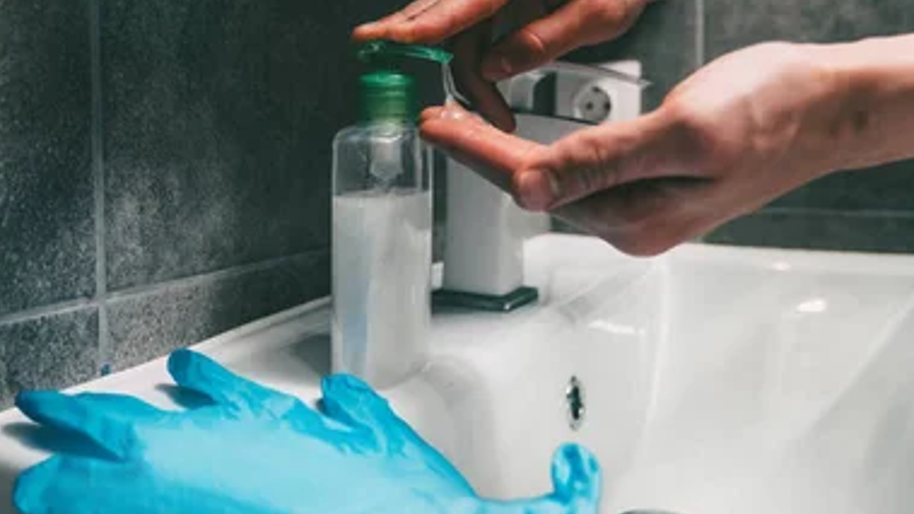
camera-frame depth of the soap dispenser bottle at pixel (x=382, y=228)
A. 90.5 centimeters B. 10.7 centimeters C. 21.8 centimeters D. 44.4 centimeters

D

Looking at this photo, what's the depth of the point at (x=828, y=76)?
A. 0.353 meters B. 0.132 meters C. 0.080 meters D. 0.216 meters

A

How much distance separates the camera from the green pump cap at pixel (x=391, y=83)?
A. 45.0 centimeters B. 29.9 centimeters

A

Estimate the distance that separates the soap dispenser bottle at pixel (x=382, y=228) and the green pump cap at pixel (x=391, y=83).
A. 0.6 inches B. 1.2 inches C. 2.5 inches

C

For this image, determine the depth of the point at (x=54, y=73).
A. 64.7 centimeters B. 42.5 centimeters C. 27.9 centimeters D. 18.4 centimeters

B

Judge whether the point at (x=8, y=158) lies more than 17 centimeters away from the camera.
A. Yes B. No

A

